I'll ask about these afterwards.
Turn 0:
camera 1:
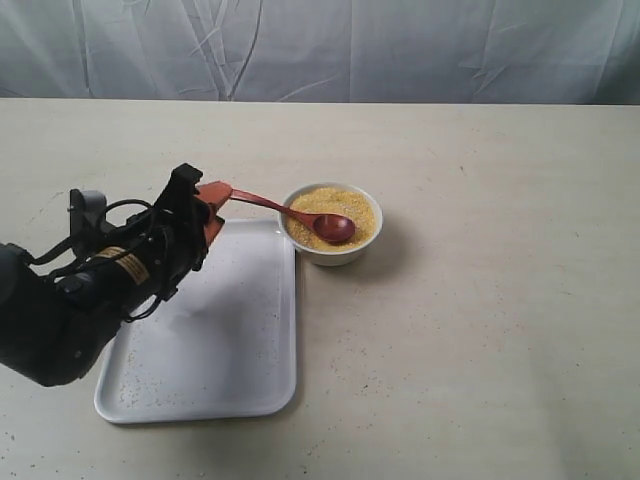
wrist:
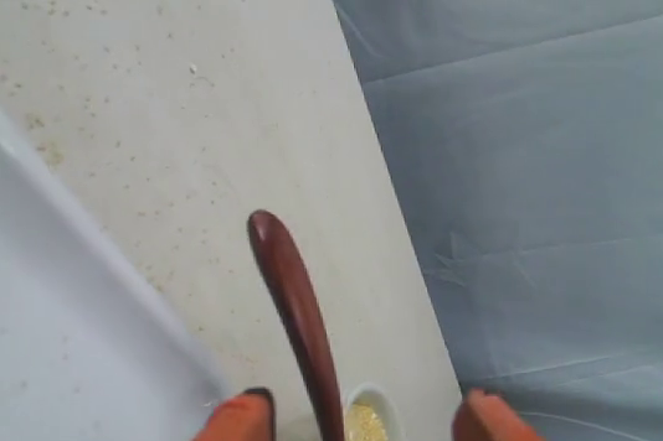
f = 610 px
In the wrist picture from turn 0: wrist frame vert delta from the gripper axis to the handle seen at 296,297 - up by 0.9 cm
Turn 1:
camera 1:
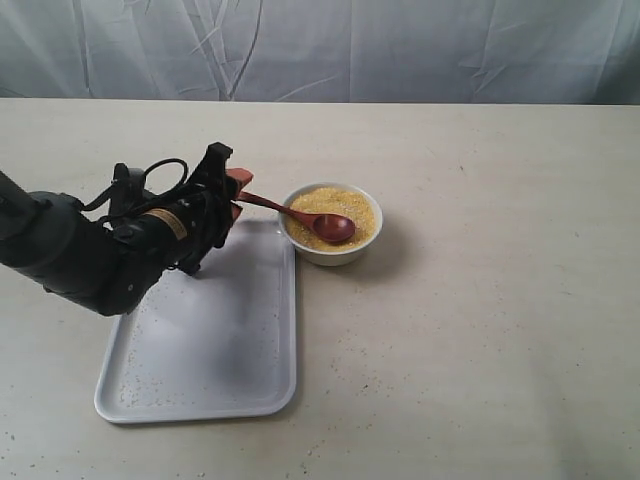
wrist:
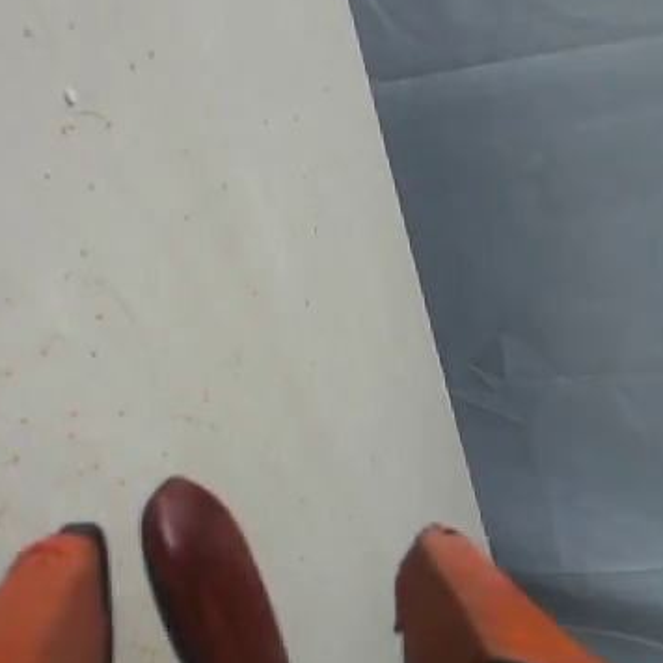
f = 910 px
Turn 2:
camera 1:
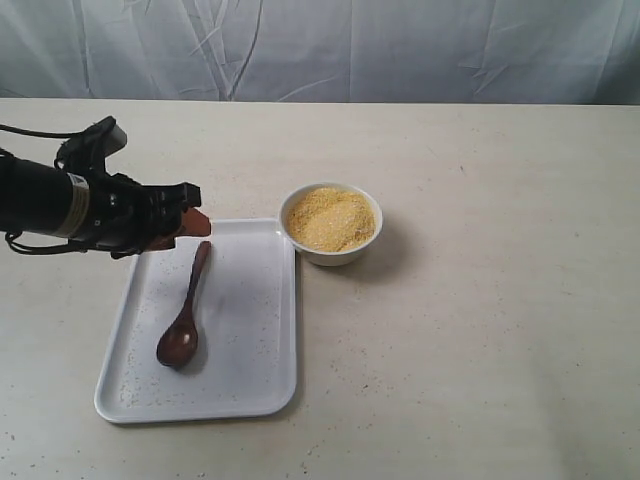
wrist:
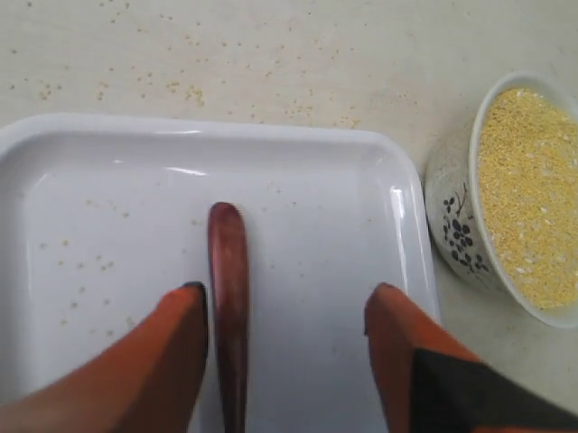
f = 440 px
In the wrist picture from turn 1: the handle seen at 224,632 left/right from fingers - left by 0.5 cm
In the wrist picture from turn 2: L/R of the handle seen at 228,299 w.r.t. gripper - left
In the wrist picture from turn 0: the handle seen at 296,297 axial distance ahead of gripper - 4.6 cm
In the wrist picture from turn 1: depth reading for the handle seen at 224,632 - 10.2 cm
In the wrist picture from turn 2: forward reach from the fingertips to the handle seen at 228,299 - 4.0 cm
